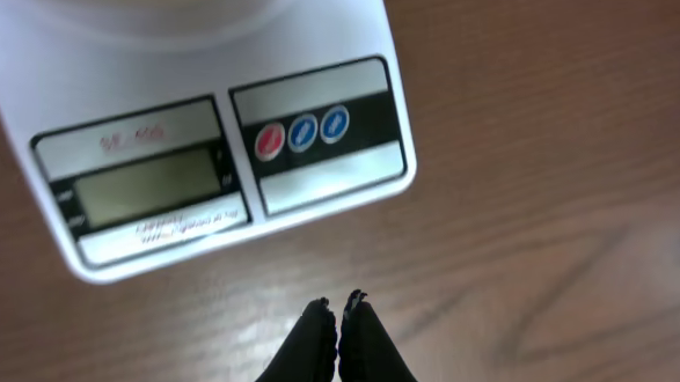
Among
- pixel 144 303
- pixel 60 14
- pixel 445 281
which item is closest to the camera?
pixel 60 14

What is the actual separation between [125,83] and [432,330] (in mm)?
183

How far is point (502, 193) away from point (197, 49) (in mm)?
164

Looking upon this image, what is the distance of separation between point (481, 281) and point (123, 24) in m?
0.203

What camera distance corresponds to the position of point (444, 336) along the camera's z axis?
0.661ft

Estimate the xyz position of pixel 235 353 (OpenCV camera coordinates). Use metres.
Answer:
(-0.049, 0.077, 0.178)

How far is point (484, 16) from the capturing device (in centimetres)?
19.3

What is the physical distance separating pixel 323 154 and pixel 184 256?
73 mm

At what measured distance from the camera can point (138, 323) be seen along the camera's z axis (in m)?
0.167

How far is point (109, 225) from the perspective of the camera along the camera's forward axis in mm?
148

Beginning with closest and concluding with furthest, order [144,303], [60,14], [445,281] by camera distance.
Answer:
[60,14] → [144,303] → [445,281]

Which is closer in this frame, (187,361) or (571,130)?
(187,361)

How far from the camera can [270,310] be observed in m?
0.180

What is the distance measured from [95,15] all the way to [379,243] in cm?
15.1

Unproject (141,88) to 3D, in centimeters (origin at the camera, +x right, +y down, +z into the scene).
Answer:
(-7.5, -3.9, 14.2)

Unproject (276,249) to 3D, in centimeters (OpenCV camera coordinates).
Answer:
(-3.0, 2.8, 17.8)

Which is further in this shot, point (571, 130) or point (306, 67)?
point (571, 130)

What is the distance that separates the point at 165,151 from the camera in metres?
0.148

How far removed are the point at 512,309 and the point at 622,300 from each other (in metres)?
0.077

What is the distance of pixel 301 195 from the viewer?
165 millimetres

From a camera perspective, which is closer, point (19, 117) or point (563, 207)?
point (19, 117)

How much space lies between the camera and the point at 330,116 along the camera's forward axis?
16.2 centimetres

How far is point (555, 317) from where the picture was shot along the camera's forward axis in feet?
0.708
